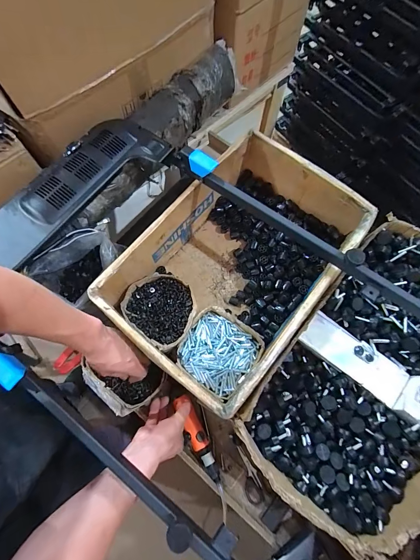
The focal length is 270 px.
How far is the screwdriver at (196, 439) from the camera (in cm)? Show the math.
Edge pixels: (177, 397), (219, 483)
Physical size across the line of sight: about 20.7 cm
Apparent size = sqrt((219 - 177)^2 + (483 - 397)^2) = 96 px
Depth = focal length * physical size / apparent size = 270 * 20.7 / 96 = 58.2 cm
